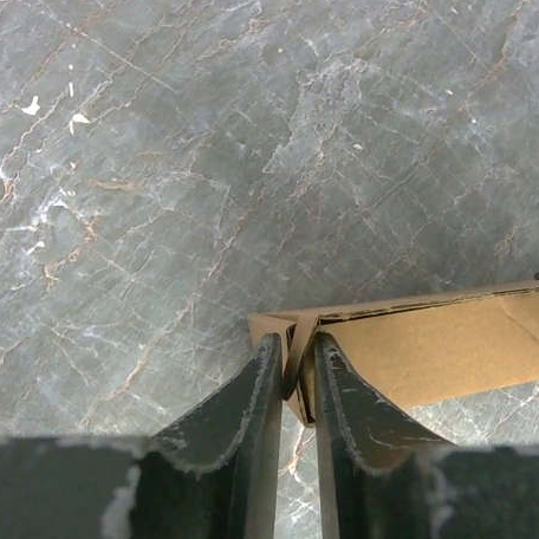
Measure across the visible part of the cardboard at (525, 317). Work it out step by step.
Actual size ≈ 3.1 cm
Edges: (521, 283), (533, 379)
Apparent size = √((533 − 521)² + (379 − 283)²) = 97 px
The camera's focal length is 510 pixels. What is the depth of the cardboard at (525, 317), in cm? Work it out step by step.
Distance = focal length × actual size / apparent size = 510 × 3.1 / 97 = 16.3 cm
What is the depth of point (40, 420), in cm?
25.7
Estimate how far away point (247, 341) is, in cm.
28.1
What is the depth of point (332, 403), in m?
0.094
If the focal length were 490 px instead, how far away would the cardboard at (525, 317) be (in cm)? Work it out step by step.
Distance = focal length × actual size / apparent size = 490 × 3.1 / 97 = 15.7 cm
